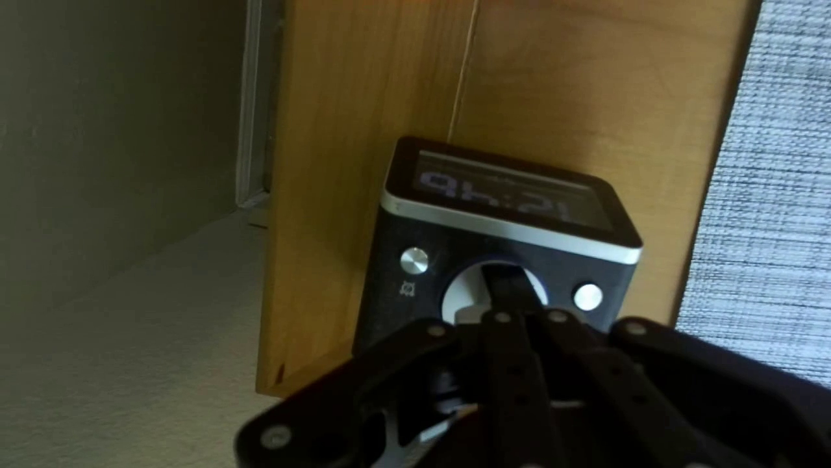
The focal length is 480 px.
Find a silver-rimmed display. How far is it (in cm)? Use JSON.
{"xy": [513, 194], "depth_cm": 18.7}
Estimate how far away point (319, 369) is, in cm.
26.7
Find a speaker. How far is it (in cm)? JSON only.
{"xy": [497, 238], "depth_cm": 16.8}
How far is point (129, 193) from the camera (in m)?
0.521
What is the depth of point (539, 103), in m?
0.219
